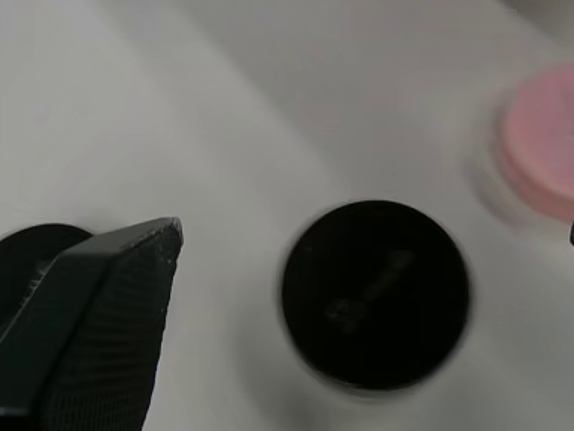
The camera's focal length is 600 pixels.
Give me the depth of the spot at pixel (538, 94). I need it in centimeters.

18.9 cm.

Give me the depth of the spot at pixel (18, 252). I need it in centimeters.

16.8 cm.

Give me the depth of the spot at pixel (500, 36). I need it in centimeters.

21.6 cm.

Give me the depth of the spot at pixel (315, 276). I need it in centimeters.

15.3 cm.

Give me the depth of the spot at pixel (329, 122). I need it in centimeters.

21.0 cm.

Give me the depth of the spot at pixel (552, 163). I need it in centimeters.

17.9 cm.

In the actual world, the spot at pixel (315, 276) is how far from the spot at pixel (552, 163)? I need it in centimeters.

8.5 cm.

